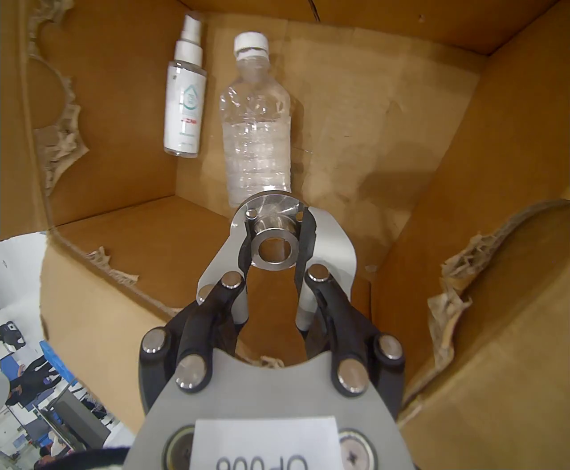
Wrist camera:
Prompt: Exchanging the silver metal flanged bushing with the white spray bottle seen at (185, 111), does the silver metal flanged bushing travel toward the image's left or right side?
(1) right
(2) left
Response: (2)

Prompt: If the robot pushed the white spray bottle seen at (185, 111) sideways toward the silver metal flanged bushing, would it push to the left or right, as seen by the camera?
(1) left
(2) right
Response: (2)

Prompt: If the white spray bottle seen at (185, 111) gets picked up only if it is not closer to the camera than the silver metal flanged bushing, does the white spray bottle seen at (185, 111) get picked up?
(1) no
(2) yes
Response: (2)

